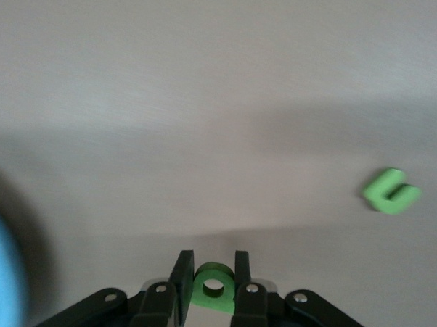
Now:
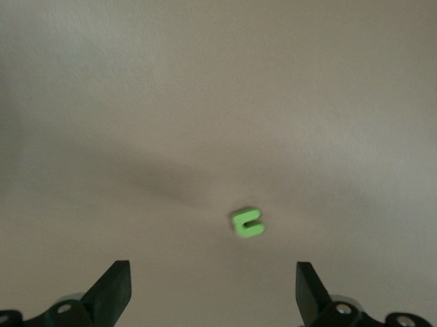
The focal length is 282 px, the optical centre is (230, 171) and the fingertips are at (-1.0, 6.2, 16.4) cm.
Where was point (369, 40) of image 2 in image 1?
out of view
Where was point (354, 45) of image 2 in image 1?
out of view
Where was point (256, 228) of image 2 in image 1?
[409, 194]
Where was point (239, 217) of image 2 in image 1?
[373, 186]
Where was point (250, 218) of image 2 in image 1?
[389, 184]
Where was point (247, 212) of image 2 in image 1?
[381, 177]
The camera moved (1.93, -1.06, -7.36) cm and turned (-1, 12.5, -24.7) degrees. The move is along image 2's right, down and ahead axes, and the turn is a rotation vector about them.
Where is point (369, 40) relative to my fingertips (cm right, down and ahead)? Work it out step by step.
Same point in image 1: out of view, so can't triangulate
Estimated depth ~ 23.3 cm
Right of the camera ~ 11.6 cm
Down from the camera ~ -11.0 cm
From the fingertips = (right, down, depth) - fingertips = (11.6, -11.0, 23.3) - (-1.0, 6.2, 16.4) = (12.6, -17.2, 6.9) cm
Would closing now pinch that exact spot? no
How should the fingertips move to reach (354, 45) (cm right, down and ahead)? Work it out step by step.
Same point in image 1: out of view, so can't triangulate
Estimated depth ~ 23.3 cm
Right of the camera = (x - centre x) * depth / focal length = (354 - 230) * 23.3 / 282 = 10.2 cm
Down from the camera = (y - centre y) * depth / focal length = (45 - 171) * 23.3 / 282 = -10.4 cm
From the fingertips = (right, down, depth) - fingertips = (10.2, -10.4, 23.3) - (-1.0, 6.2, 16.4) = (11.2, -16.6, 6.9) cm
Would closing now pinch that exact spot? no
